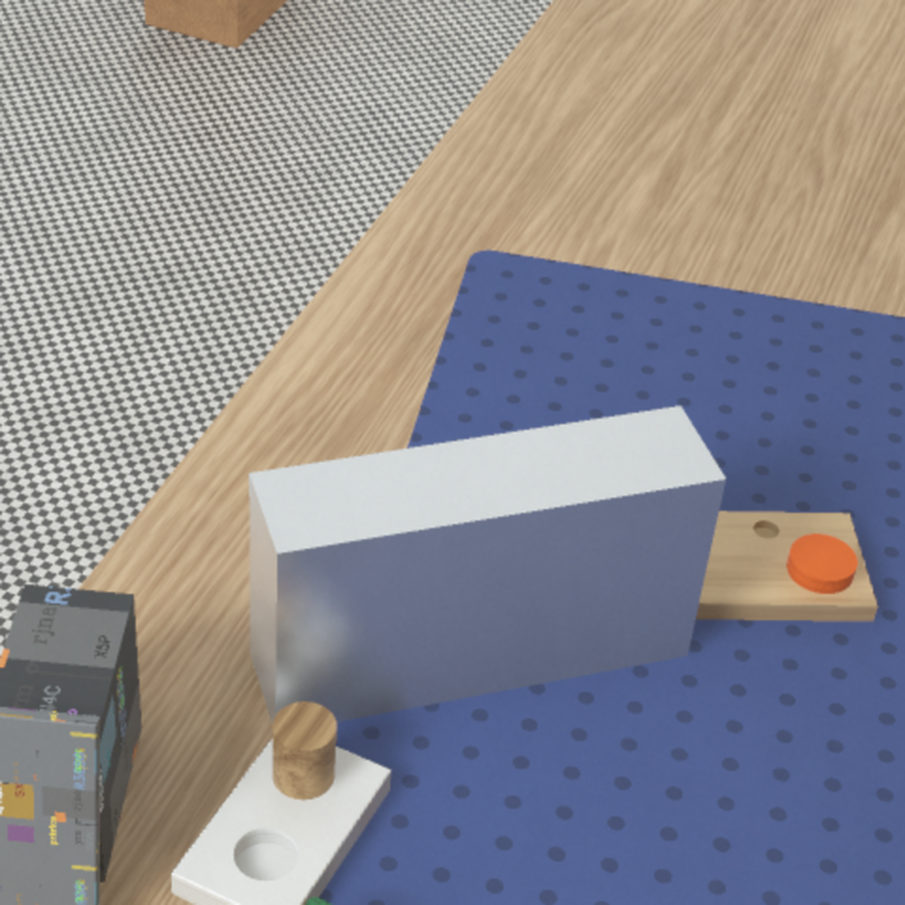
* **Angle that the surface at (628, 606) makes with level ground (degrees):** 90 degrees
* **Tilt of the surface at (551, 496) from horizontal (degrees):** 1 degree
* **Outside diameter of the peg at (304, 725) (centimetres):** 2.3cm
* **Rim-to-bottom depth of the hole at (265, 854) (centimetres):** 0.9cm
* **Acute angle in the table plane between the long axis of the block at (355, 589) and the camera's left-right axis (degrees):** 18 degrees
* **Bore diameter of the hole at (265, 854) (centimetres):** 2.3cm
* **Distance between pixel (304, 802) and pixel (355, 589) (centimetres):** 8.1cm
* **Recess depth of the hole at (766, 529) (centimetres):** 0.4cm
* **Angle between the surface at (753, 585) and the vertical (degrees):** 90 degrees
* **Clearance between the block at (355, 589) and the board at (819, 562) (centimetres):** 0.6cm
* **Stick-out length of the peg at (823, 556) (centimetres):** 0.8cm
